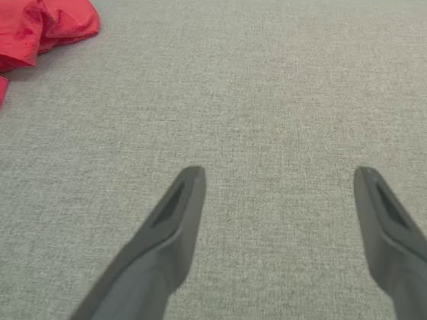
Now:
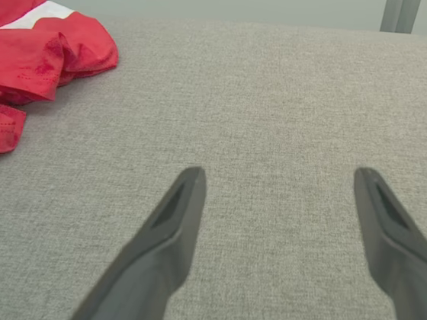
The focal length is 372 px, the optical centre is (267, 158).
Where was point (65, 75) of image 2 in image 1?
[46, 42]
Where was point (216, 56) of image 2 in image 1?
[198, 20]
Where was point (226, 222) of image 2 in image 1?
[207, 174]
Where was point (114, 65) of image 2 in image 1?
[96, 32]
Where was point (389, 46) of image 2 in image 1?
[374, 8]
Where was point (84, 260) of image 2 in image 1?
[67, 212]
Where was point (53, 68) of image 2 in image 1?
[33, 33]
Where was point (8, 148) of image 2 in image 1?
out of view
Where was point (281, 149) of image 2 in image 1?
[263, 105]
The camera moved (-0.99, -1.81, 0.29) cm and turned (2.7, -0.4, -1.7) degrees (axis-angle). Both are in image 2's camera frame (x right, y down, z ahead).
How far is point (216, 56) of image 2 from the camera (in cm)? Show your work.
Match in image 1: (198, 20)
Lens distortion: small
Corrected for the turn = (198, 20) rotated by (-2.7, 0.4, 1.7) degrees = (206, 38)
Parallax in y = 38 − 56 = -18 px
Pixels from centre = 38 − 158 = -120 px
Depth = (focal length × move down − pixels from centre × move ahead) / parallax = (372 × (-1.81) − (-120) × 0.29) / (-18) = (-673.32 − (-34.8)) / (-18) = -638.52 / (-18) = 35.5 cm
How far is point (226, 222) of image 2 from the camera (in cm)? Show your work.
Match in image 1: (207, 174)
Lens distortion: small
Corrected for the turn = (207, 174) rotated by (-2.7, 0.4, 1.7) degrees = (209, 190)
Parallax in y = 190 − 222 = -32 px
Pixels from centre = 190 − 158 = 32 px
Depth = (focal length × move down − pixels from centre × move ahead) / parallax = (372 × (-1.81) − 32 × 0.29) / (-32) = (-673.32 − 9.28) / (-32) = -682.6 / (-32) = 21.3 cm
